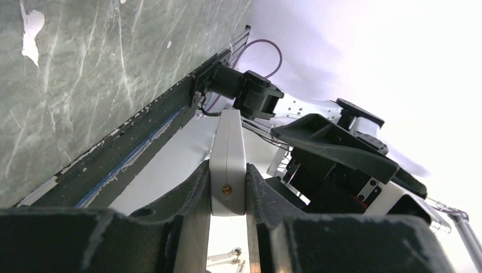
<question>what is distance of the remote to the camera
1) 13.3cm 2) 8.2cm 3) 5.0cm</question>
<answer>1</answer>
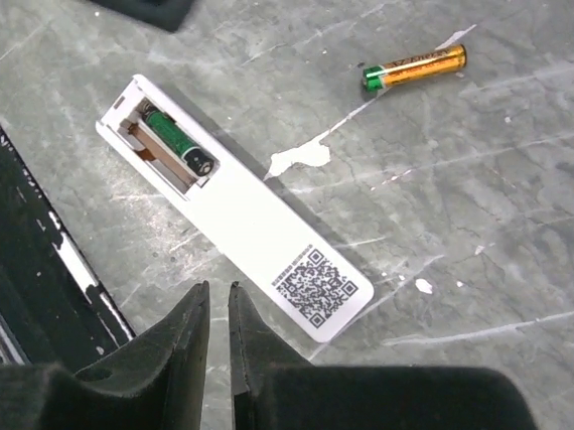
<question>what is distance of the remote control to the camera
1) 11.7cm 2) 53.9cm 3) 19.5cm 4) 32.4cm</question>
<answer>3</answer>
